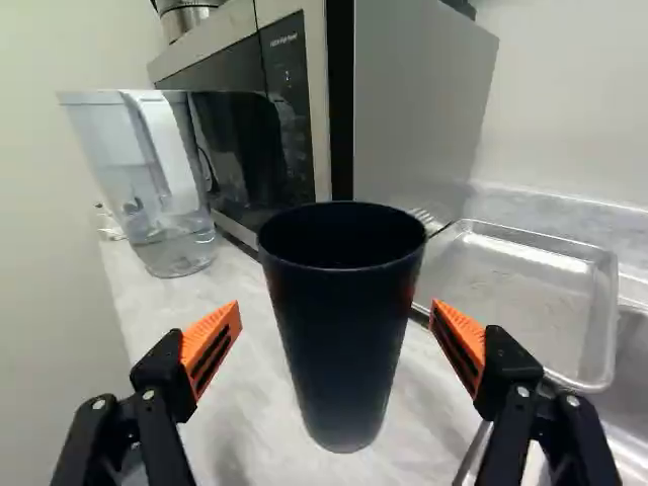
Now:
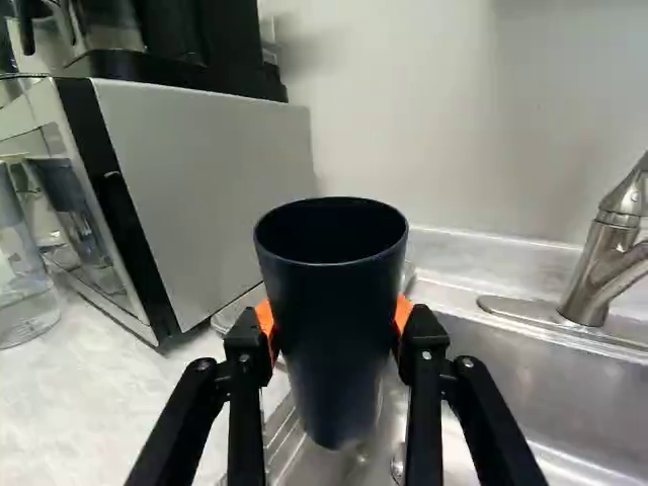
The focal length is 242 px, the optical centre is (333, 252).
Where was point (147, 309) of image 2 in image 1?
hidden
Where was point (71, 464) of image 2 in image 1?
[268, 411]
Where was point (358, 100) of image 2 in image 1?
[565, 32]
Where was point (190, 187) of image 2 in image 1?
[395, 120]
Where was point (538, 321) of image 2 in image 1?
out of view
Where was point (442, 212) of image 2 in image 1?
out of view
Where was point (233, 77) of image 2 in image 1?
out of view
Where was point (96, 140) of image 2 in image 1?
[343, 37]
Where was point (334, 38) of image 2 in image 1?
out of view
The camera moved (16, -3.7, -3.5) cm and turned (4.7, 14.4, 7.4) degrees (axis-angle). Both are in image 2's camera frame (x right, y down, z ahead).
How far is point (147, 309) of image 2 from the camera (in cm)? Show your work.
Match in image 1: hidden, so can't triangulate
Estimated depth ≈ 28.3 cm
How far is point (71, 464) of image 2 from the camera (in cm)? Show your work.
Match in image 1: (268, 411)
Lens distortion: too large to triangulate
Estimated depth ≈ 21.0 cm
